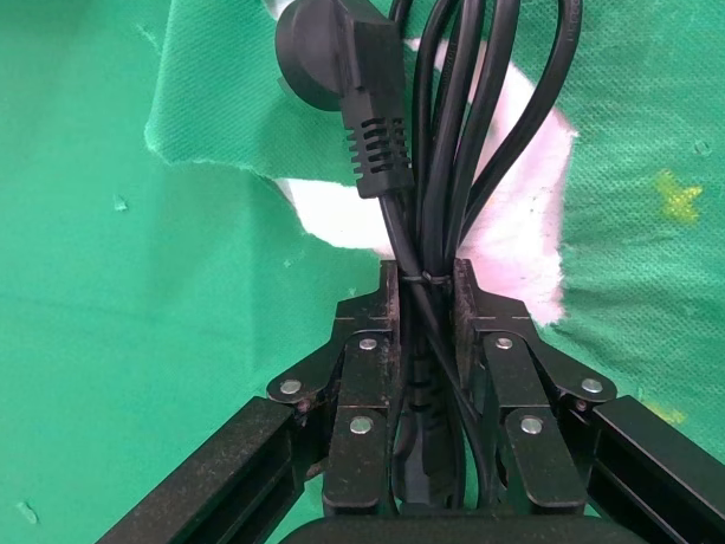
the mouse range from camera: Not in this picture.
Euclidean the chunky plug at pixel (337, 46)–pixel (673, 59): 94mm.
